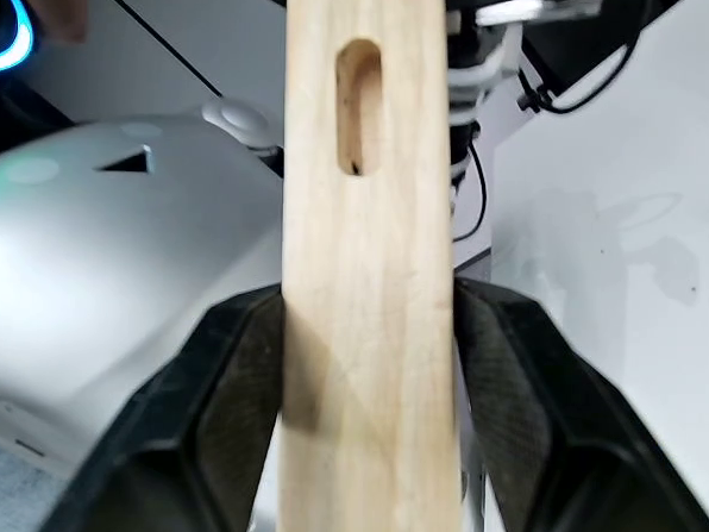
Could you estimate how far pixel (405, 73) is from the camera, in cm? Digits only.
9.1
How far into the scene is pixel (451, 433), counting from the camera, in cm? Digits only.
7.9
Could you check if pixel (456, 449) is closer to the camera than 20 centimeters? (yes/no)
yes
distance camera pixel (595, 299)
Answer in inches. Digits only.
11.2
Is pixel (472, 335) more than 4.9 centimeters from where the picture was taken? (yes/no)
yes
